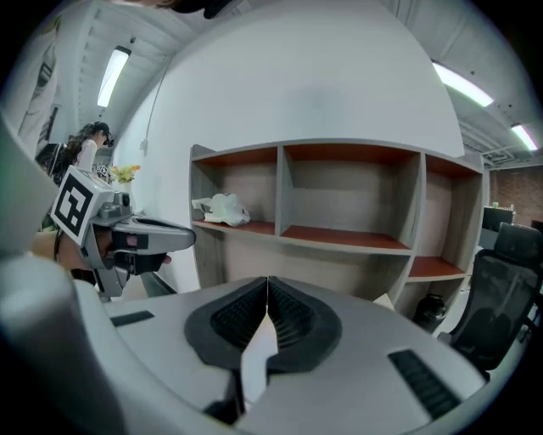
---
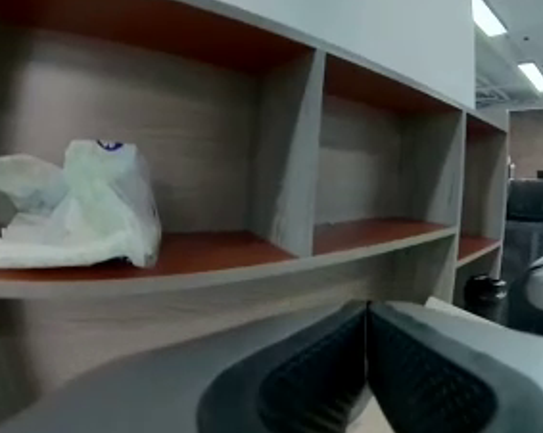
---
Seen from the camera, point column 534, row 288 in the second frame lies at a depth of 13.1 centimeters.
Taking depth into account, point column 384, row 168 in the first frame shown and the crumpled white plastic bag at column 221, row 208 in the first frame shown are 48.0 centimeters apart.
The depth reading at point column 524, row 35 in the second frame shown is 197.1 centimeters.
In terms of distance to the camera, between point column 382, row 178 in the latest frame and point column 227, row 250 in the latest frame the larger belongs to point column 382, row 178 in the latest frame.
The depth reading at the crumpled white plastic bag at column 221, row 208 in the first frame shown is 34.7 centimeters.
